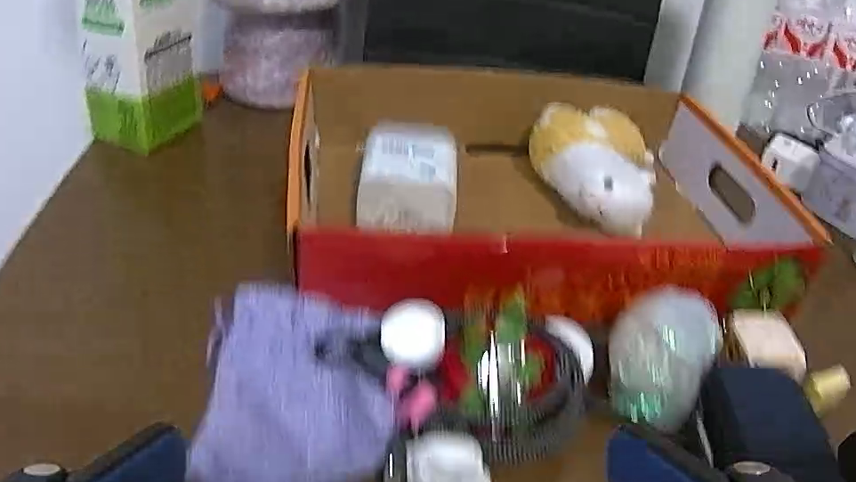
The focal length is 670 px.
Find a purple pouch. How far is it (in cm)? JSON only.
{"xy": [290, 410], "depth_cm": 27.0}
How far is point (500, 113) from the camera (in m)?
0.528
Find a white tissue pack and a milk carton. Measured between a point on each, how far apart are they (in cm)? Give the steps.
White tissue pack: at (407, 176), depth ≈ 41.8 cm
Milk carton: at (136, 12), depth ≈ 43.0 cm
Offset in the image plane ≈ 23.3 cm
Depth offset = 43.0 - 41.8 = 1.2 cm
Total distance = √(offset in the image plane² + depth offset²) = √(23.3² + 1.2²) = 23.3 cm
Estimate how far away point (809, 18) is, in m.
0.567
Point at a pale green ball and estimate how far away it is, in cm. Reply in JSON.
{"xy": [661, 352], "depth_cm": 30.0}
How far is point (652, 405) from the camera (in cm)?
31.2
